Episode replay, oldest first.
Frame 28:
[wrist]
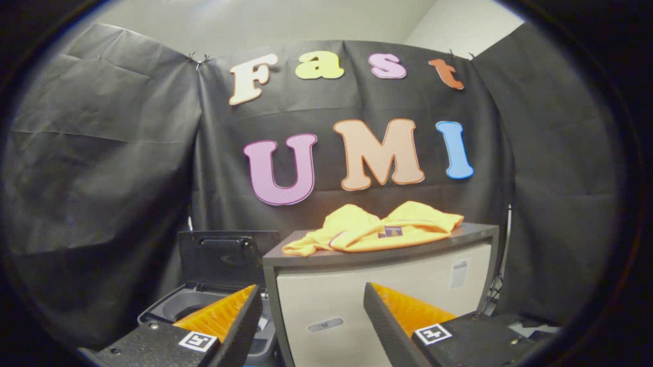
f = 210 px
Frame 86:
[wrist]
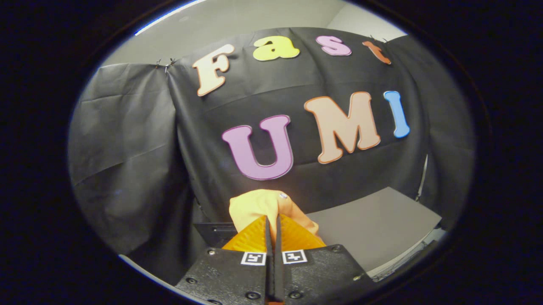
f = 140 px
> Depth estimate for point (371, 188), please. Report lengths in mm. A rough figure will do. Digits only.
573
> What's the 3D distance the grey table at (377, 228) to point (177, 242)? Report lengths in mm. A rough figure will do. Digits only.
831
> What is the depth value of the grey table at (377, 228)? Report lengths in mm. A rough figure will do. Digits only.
332
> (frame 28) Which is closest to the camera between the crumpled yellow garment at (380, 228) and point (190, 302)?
crumpled yellow garment at (380, 228)
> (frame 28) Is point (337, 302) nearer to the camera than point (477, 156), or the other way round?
point (337, 302)
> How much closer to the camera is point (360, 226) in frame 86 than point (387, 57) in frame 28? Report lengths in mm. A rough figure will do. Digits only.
457
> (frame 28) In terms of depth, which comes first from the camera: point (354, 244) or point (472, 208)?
point (354, 244)
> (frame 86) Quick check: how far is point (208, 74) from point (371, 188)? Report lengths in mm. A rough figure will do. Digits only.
1046
